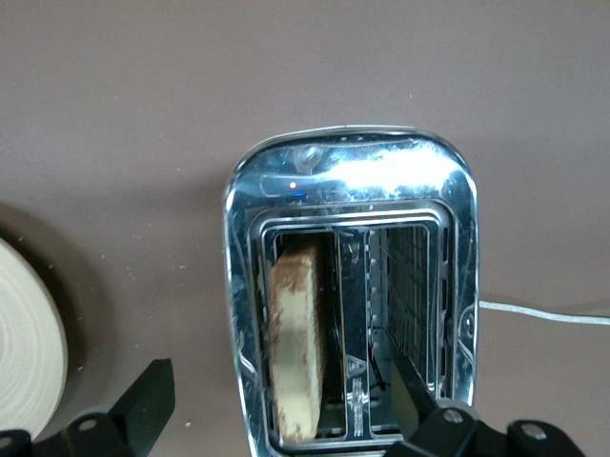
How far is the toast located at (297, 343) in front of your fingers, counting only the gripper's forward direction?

0.8 inches.

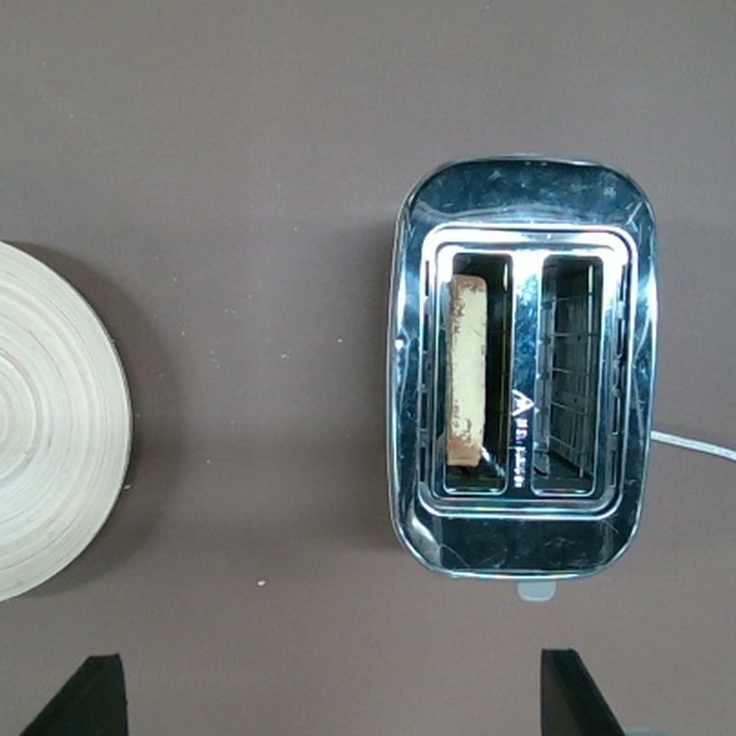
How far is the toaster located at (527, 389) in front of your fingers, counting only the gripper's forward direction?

9.9 inches.

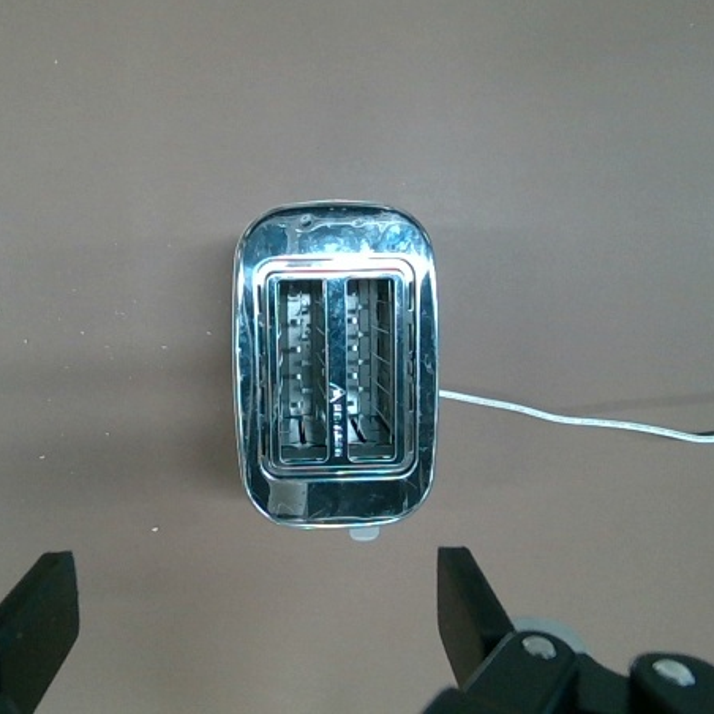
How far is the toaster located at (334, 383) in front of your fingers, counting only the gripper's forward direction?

11.8 inches.

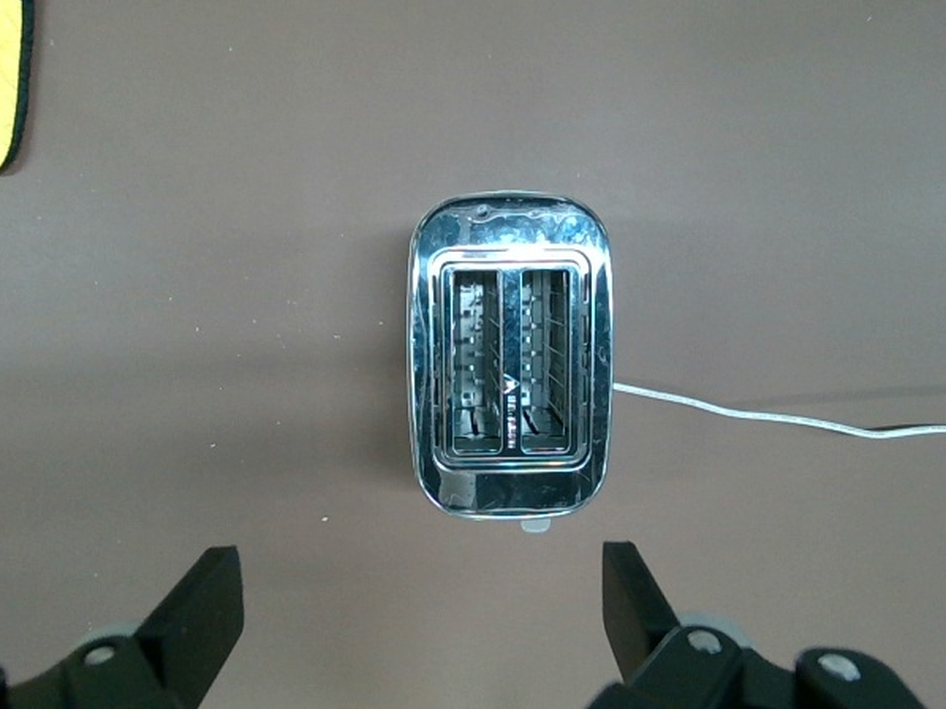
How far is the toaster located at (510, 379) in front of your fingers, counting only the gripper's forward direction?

11.7 inches.

